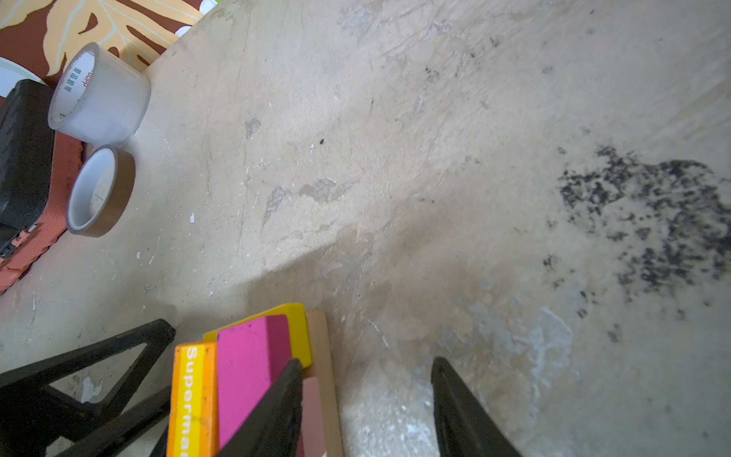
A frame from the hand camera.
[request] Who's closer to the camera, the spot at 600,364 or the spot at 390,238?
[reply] spot at 600,364
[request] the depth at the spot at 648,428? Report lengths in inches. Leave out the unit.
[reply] 3.4
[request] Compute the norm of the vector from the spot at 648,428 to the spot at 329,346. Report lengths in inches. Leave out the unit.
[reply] 5.0
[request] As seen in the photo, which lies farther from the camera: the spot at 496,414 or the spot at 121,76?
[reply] spot at 121,76
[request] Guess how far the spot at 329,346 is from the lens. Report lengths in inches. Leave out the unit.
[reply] 5.4
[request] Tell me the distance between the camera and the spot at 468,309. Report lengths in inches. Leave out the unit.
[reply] 4.6
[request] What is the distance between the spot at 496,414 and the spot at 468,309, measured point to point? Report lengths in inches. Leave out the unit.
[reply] 1.5
